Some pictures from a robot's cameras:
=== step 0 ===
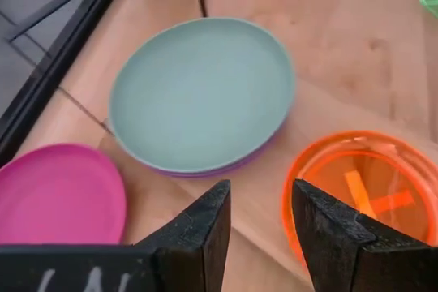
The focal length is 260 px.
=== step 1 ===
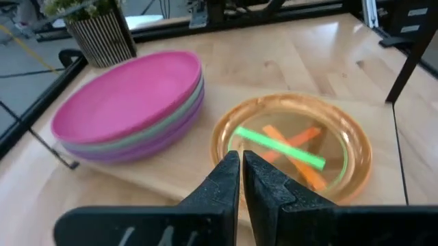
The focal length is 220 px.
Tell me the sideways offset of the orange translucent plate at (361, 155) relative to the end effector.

right by 0.118 m

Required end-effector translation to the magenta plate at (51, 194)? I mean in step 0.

left by 0.243 m, then down by 0.109 m, then forward by 0.186 m

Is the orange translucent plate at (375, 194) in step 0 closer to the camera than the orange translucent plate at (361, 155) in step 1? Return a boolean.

false

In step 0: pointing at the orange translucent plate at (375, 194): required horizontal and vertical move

right by 0.121 m, then down by 0.073 m

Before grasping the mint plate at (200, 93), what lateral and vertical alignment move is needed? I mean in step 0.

left by 0.055 m, then up by 0.011 m

